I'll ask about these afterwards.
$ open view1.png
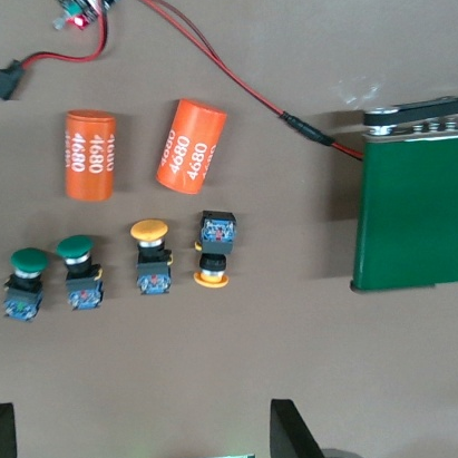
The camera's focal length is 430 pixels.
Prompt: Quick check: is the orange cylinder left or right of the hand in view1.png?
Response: Left.

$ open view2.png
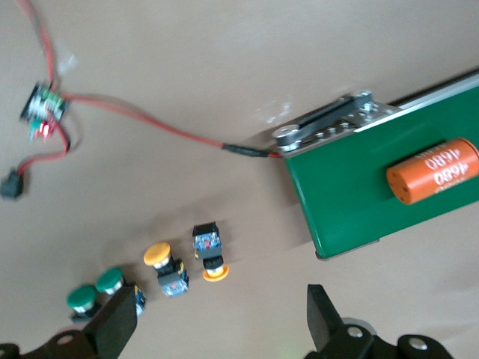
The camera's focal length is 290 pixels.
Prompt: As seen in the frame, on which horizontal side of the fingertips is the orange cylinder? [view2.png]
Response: Right.

